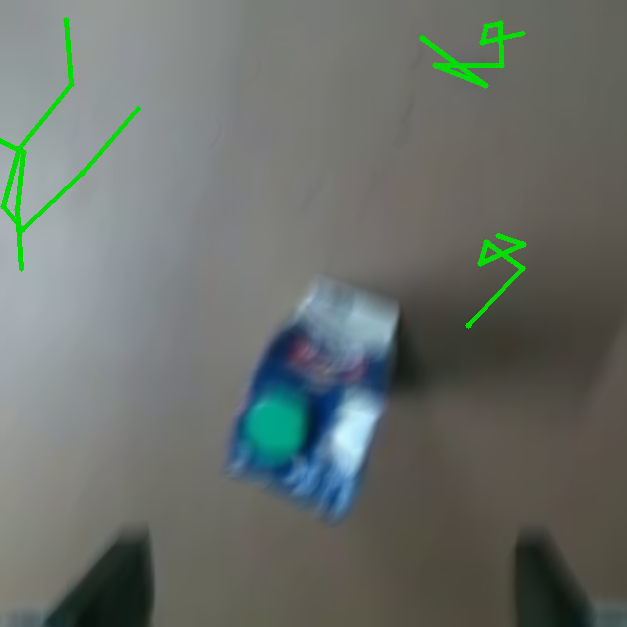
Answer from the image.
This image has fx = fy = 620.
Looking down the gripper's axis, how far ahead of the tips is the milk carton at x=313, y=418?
Something like 162 mm.
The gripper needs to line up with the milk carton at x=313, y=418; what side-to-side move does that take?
Around 21 mm left.
